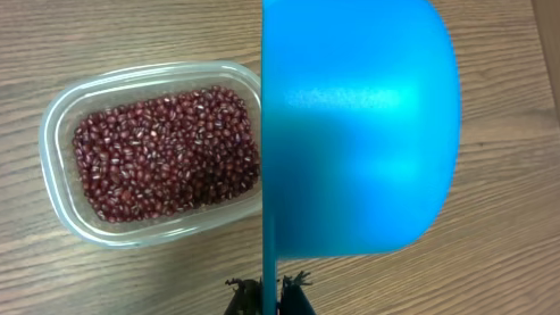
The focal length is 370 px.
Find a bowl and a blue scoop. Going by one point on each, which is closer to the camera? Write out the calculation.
Bowl: pixel (138, 83), depth ~ 25.2 cm
Blue scoop: pixel (359, 100), depth ~ 8.2 cm
Compare the depths: 8.2 < 25.2
Closer to the camera: blue scoop
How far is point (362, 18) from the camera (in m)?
0.09
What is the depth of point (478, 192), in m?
0.44
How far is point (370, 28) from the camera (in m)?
0.09
